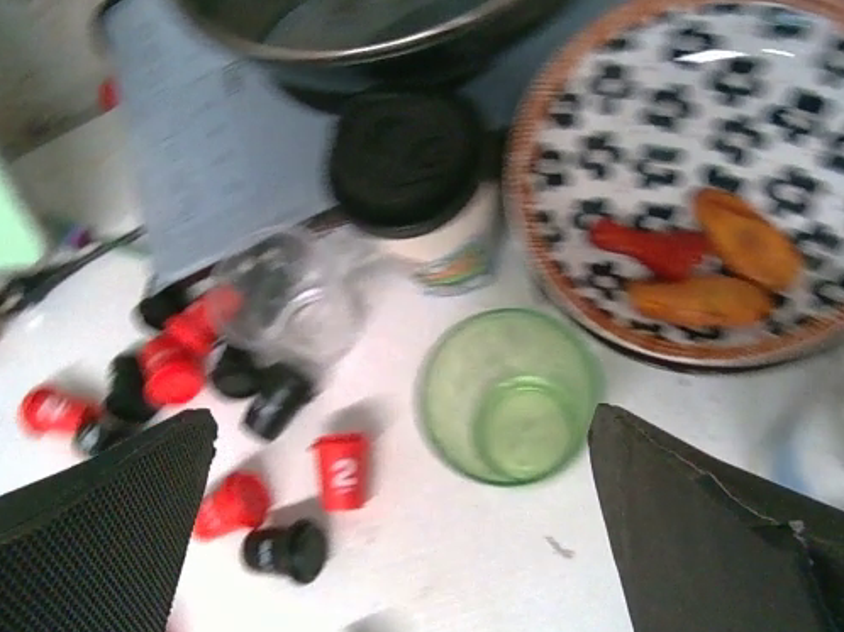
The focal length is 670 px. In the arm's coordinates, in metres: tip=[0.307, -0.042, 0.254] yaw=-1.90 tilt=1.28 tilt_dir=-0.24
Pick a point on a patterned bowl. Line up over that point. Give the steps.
Patterned bowl: at (756, 87)
Spot straight below the gripper: (522, 540)
Error right in the image ≈ 0.148 m
Error up in the image ≈ 0.225 m
Image right, in the arm's axes = (cos(yaw), sin(yaw)) = (cos(-1.90), sin(-1.90)) = (-0.323, -0.946)
Image up, in the arm's axes = (-sin(yaw), cos(yaw)) = (0.946, -0.323)
Move = error right × image right + error up × image up = 0.148 × (-0.323, -0.946) + 0.225 × (0.946, -0.323) = (0.165, -0.213) m
Goal = tip + move = (0.307, -0.042) + (0.165, -0.213) = (0.472, -0.255) m
Distance to move = √(0.165² + (-0.213)²) = 0.269 m
Lined up to begin with (within 0.02 m)? 0.269 ≥ 0.02, so no
